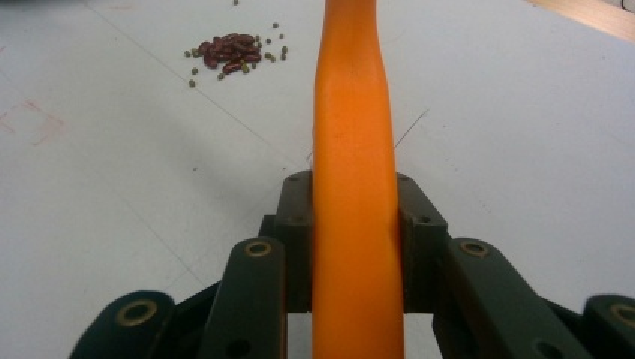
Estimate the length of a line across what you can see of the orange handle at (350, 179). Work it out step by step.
True size: about 2.2 cm
Endpoints: (313, 180), (393, 178)
Size in the image = sqrt((393 - 313)^2 + (180 - 178)^2) = 80 px
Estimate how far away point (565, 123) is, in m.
0.245
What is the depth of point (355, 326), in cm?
7.4
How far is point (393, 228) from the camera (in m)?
0.083
